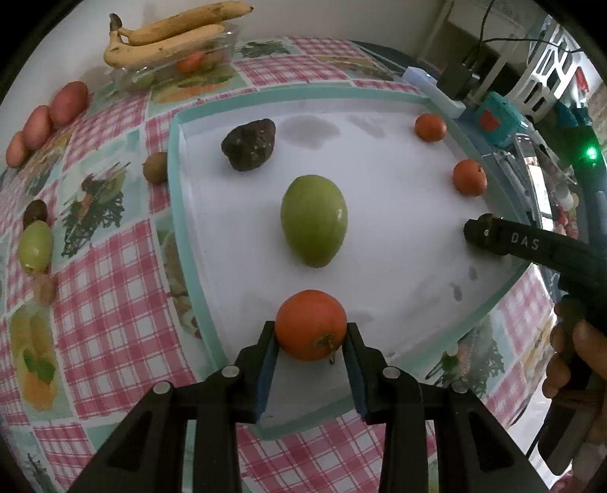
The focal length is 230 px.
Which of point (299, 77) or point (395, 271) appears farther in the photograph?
point (299, 77)

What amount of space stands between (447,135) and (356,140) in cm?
13.9

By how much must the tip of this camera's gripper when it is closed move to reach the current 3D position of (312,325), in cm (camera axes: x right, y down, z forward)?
(0.2, -0.9, -3.0)

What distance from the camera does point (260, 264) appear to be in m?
0.142

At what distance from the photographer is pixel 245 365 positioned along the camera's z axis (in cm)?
8.2

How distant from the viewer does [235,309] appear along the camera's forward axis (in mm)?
131

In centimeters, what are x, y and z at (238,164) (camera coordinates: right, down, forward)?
(-4.7, -6.9, 14.3)

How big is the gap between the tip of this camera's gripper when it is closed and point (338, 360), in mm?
29

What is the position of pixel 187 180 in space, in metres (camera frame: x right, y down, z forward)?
(-0.089, -0.064, 0.149)

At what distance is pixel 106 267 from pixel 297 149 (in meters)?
0.178

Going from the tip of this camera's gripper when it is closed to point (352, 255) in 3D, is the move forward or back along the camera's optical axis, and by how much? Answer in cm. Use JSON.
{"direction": "forward", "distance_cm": 2.3}

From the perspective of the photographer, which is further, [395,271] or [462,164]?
[462,164]

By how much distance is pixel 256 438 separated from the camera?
11.0 centimetres

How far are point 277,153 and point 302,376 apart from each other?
163mm

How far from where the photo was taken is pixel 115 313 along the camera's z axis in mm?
118

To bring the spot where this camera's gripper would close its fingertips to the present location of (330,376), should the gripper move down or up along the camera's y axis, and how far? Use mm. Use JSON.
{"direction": "down", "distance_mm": 30}

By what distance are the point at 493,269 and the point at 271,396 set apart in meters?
0.225

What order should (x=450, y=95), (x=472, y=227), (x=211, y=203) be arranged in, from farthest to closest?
1. (x=450, y=95)
2. (x=472, y=227)
3. (x=211, y=203)

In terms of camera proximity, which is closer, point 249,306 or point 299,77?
point 249,306

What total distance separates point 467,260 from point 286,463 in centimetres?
21.2

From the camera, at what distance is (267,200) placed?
0.156m

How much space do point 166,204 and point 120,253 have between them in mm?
51

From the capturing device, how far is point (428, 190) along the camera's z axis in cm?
18.8

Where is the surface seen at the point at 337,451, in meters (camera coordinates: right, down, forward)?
(0.019, 0.118, 0.113)

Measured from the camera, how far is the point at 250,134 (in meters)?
0.134

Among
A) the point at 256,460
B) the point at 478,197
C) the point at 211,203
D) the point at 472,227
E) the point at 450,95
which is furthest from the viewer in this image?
the point at 450,95

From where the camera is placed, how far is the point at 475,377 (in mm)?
141
